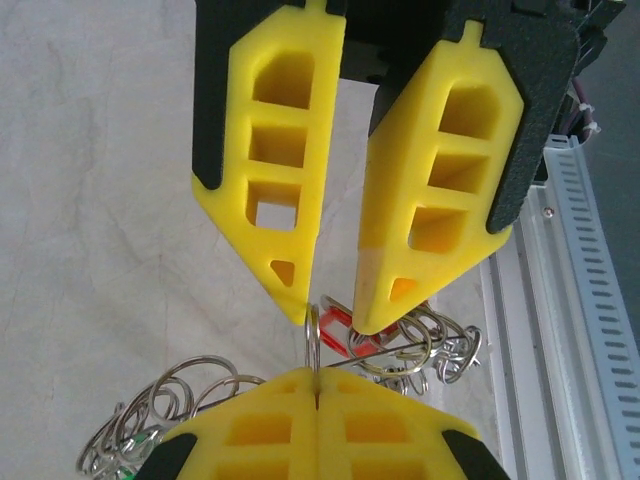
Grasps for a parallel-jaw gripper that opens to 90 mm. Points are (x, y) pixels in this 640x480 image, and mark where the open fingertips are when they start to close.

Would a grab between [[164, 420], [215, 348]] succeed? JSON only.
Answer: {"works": false, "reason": "slips"}

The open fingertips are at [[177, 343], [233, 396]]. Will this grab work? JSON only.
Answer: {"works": false, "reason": "slips"}

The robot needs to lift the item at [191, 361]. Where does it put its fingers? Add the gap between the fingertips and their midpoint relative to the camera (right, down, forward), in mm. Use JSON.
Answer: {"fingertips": [[164, 354], [218, 412]], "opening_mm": 59, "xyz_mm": [-91, 105, 289]}

